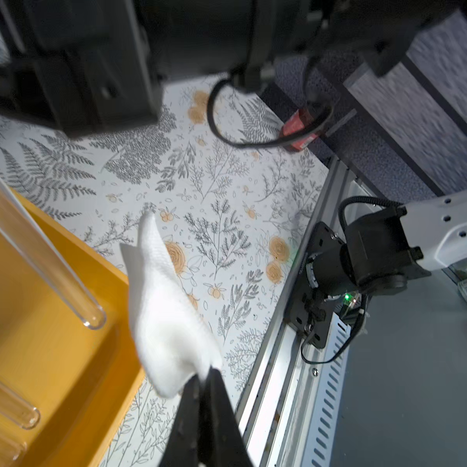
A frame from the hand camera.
the test tube at <21, 411> position wrt fingertips: 139 millimetres left, 121 millimetres down and 61 millimetres forward.
